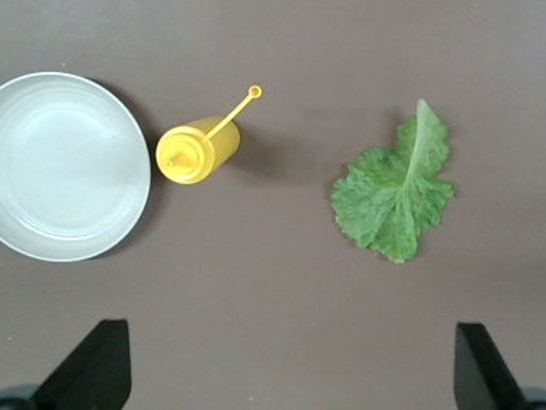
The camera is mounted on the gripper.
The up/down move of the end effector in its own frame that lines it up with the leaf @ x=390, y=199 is 55 mm down.
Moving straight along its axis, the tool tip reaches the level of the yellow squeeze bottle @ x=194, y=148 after 276 mm.
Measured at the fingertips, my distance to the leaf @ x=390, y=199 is 416 mm.
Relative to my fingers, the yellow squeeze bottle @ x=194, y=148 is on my left.
